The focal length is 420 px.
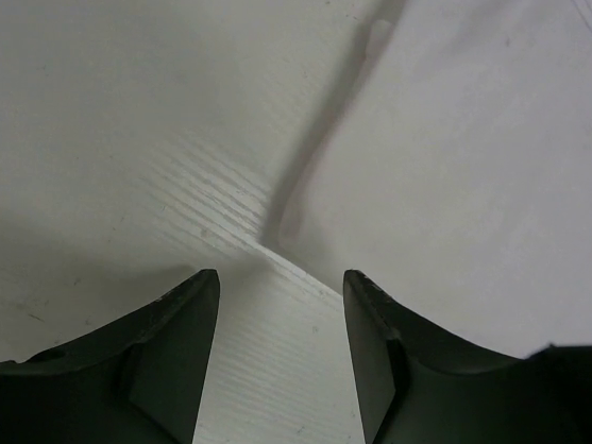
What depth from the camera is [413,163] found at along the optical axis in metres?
0.210

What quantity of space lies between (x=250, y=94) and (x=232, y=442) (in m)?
0.141

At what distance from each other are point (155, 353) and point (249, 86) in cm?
11.3

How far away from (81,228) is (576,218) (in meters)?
0.311

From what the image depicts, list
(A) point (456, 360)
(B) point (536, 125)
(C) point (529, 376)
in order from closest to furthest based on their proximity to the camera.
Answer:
(C) point (529, 376) < (A) point (456, 360) < (B) point (536, 125)

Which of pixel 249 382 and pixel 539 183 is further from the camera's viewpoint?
pixel 539 183

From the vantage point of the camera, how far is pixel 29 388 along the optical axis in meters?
0.046

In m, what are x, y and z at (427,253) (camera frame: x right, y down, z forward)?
(0.069, 0.017, 0.218)

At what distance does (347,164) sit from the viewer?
0.189m

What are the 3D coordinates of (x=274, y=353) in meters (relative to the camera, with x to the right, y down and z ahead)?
(-0.009, 0.056, 0.175)

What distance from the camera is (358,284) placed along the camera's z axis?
124 millimetres

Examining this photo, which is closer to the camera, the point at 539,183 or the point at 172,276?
the point at 172,276

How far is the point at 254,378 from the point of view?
0.559 feet

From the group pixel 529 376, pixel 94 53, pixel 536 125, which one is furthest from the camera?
pixel 536 125

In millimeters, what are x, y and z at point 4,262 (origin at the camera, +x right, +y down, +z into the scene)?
(-90, 13, 126)

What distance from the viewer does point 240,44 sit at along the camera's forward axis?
0.162 meters

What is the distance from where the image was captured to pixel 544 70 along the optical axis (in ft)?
0.864

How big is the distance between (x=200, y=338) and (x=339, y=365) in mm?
89

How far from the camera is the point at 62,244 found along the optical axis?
0.134 m

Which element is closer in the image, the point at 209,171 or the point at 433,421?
the point at 433,421

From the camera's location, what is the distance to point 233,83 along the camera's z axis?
16.1cm

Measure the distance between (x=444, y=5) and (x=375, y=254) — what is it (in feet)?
0.441

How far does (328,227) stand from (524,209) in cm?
14.8
